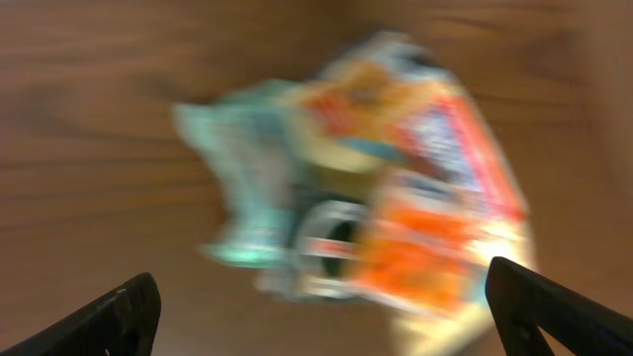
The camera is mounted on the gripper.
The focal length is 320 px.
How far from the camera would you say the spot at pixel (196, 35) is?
240 mm
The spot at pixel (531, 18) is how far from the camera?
320 mm
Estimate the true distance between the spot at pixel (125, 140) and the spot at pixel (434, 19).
276 mm
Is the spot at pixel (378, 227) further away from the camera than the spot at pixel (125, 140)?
nope
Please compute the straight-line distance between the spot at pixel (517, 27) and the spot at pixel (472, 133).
188 mm
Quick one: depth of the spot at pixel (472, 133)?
205 mm
